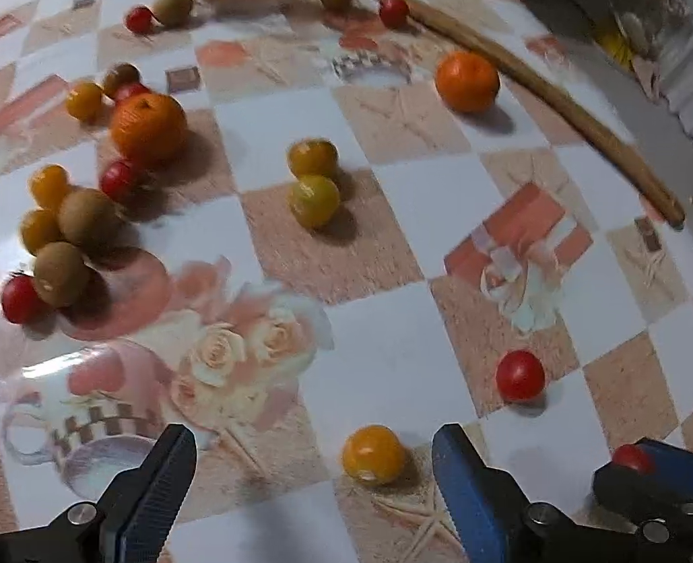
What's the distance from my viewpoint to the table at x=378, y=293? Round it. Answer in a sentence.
The depth is 0.17m.
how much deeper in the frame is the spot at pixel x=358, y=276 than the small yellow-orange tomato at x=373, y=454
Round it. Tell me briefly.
0.04m behind.
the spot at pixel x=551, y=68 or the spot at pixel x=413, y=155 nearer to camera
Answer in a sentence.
That's the spot at pixel x=413, y=155.
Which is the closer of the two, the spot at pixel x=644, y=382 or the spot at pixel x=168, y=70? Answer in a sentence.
The nearer one is the spot at pixel x=644, y=382.
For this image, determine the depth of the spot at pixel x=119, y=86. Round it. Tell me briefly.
Somewhere near 0.18m.
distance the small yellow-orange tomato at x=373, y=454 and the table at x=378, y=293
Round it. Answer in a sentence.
I get 0.07m.
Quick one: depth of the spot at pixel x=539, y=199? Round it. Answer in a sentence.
The depth is 0.22m.
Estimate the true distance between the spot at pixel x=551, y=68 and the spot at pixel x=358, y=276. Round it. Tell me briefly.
Somewhere around 0.27m.
